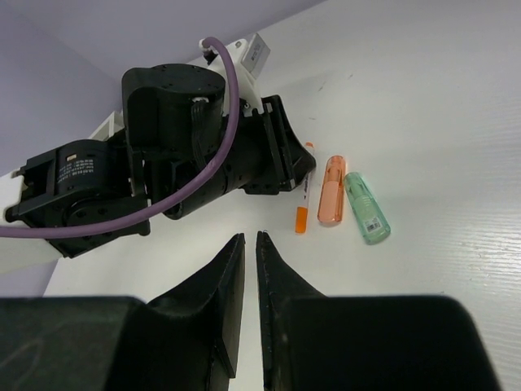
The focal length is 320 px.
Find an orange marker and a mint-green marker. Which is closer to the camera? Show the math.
Orange marker: pixel (301, 223), depth ≈ 38.3 cm
Mint-green marker: pixel (373, 226), depth ≈ 31.8 cm
Comparison: 31.8 < 38.3
Closer: mint-green marker
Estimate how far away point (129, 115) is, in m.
0.210
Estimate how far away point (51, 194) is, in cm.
21.1
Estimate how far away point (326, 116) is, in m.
0.433
